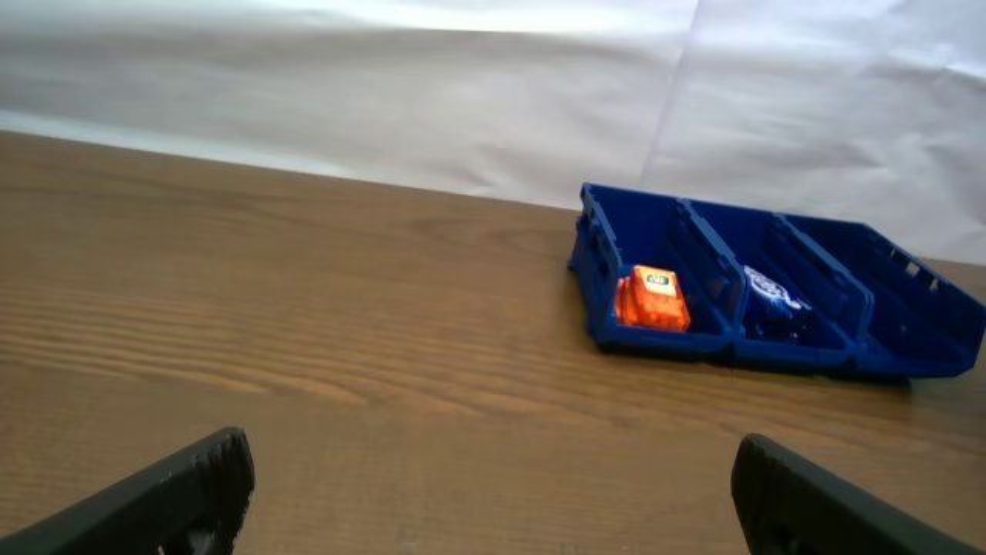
How far laterally do the gripper fingers have to travel to be aligned with the orange candy seen at (649, 302)? Reply in plain English.
Maybe 0.111 m to the right.
would 0.6 m of forward travel leave the gripper short of the orange candy seen at (649, 302)
Write 1 for yes and 0 for no.
0
